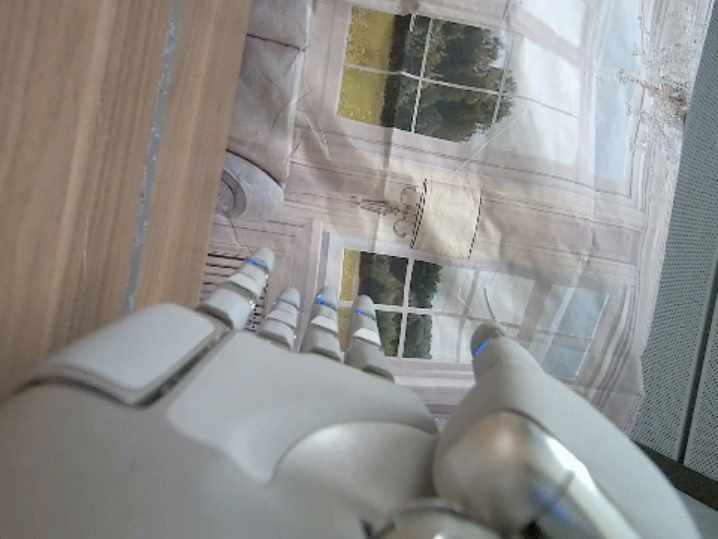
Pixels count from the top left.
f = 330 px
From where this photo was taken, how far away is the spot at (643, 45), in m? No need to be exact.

0.65 metres

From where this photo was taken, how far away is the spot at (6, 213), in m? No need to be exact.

0.11 metres

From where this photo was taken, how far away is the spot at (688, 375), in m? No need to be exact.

1.17 metres

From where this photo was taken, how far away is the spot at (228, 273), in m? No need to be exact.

0.50 metres

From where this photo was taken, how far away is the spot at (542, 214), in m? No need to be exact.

0.59 metres

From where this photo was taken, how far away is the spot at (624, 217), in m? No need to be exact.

0.63 metres

